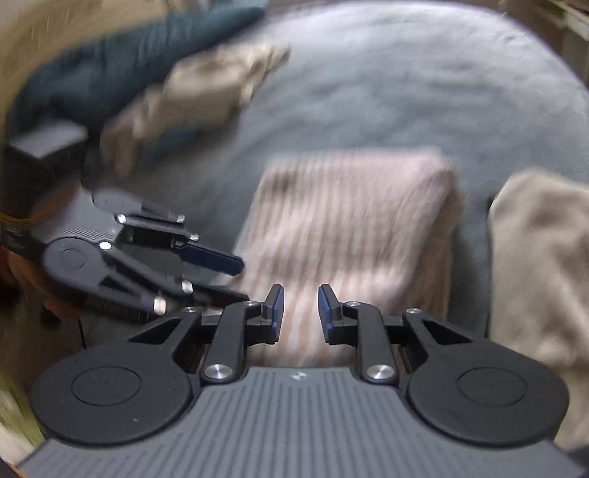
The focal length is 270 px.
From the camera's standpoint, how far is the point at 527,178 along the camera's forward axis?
0.727 ft

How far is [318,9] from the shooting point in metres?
0.973

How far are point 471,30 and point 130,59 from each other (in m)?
1.204

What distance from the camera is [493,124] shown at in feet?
1.189

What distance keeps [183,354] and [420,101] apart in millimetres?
522

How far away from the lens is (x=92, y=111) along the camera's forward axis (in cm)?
68.6

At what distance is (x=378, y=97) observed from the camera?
468mm

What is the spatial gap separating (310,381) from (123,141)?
32.52 inches

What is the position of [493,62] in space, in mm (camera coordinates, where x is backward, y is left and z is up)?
(-464, -489, 414)

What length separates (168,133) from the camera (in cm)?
57.6

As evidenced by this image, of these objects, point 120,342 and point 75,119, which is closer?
point 120,342

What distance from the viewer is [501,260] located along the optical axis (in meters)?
0.224

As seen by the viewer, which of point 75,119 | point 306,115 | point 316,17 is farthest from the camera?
point 316,17

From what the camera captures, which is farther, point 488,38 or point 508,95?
point 488,38

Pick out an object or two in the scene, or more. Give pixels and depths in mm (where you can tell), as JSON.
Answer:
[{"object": "beige cloth", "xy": [544, 276]}, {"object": "crumpled tan garment", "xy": [194, 92], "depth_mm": 552}]

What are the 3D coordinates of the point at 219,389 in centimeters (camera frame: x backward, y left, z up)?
(-5.1, 1.7, -3.6)

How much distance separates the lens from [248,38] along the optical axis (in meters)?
0.904

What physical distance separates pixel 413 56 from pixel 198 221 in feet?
2.009
